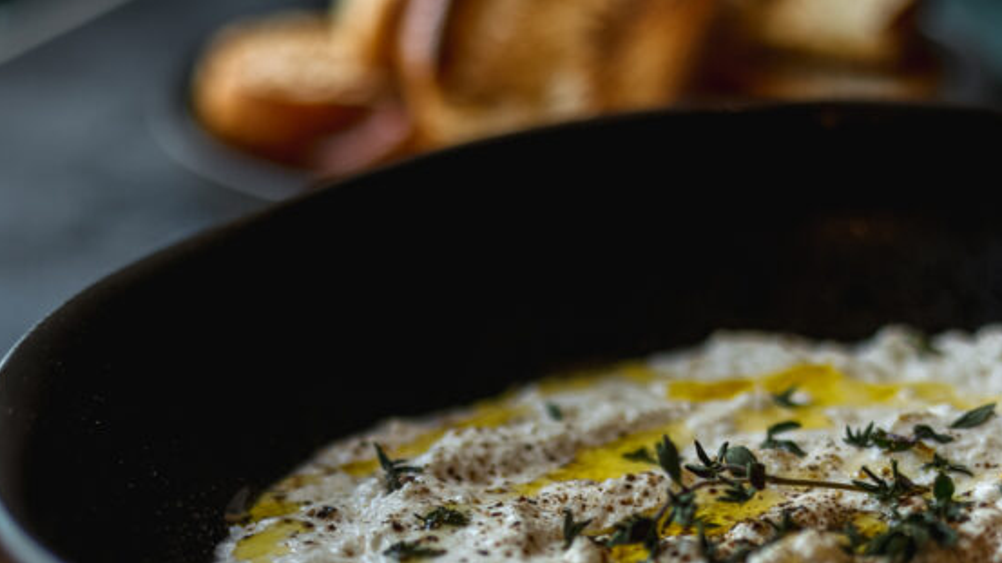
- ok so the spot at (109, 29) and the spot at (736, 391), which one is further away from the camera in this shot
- The spot at (109, 29) is more distant.
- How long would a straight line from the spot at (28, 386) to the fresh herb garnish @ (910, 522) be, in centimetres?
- It comes to 15.6 centimeters.
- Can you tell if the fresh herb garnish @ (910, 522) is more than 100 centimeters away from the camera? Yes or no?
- no
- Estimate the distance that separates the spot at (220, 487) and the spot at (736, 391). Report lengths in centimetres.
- They're about 10.5 centimeters apart.
